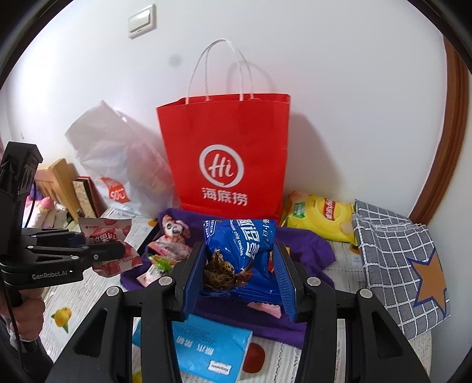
**Question:** With respect to the camera, is the yellow chip bag located at [327, 217] moved farther or closer when it's brought to the blue cookie packet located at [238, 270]?
(A) closer
(B) farther
**Answer:** (A)

**Question:** Does the blue cookie packet have to move farther from or closer to the camera to get to the white logo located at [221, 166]?
(A) closer
(B) farther
**Answer:** (B)

**Question:** Is the white logo less broad than 0.04 m?
(A) No
(B) Yes
**Answer:** (A)

**Question:** If the robot picked up the blue cookie packet, would it need to carry it left or right to reach the yellow chip bag located at [327, 217]?
(A) right
(B) left
**Answer:** (A)

**Question:** To get to the white logo in this view, which way must the yellow chip bag located at [327, 217] slide, left or right?
(A) right
(B) left
**Answer:** (B)

**Question:** In this photo, would you say the white logo is down or up from the blue cookie packet?
(A) up
(B) down
**Answer:** (A)

